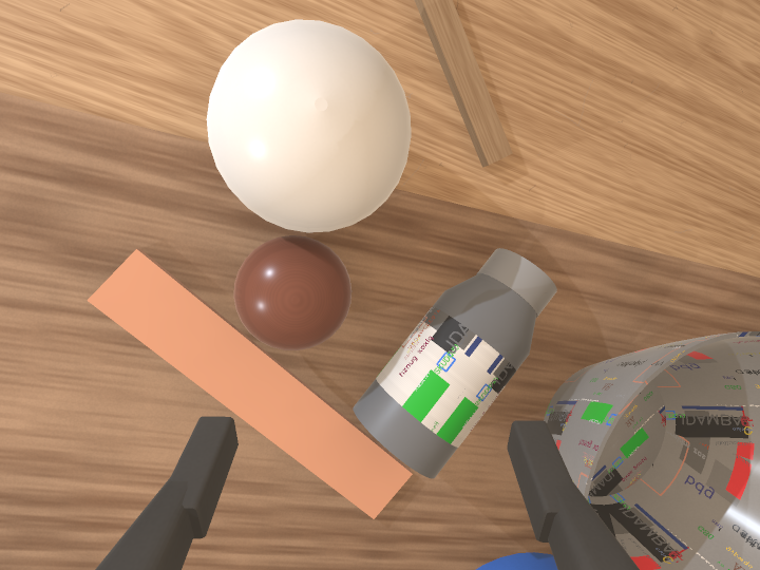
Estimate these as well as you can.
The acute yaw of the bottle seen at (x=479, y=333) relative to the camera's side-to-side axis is 50°.
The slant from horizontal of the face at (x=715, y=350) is 67°.
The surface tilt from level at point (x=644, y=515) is 65°.
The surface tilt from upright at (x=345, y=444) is 90°.
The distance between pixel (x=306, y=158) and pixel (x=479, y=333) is 8.8 centimeters.
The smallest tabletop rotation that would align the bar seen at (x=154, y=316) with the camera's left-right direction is 43°.
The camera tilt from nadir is 14°.
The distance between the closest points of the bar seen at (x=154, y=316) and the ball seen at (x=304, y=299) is 1.1 centimeters.
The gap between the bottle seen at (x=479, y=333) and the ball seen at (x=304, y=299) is 2.6 centimeters.
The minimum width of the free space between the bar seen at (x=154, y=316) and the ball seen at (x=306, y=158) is 4.5 centimeters.
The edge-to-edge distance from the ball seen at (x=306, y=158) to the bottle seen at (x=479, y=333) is 4.6 centimeters.
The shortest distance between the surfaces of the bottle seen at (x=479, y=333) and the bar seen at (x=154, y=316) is 0.8 centimeters.
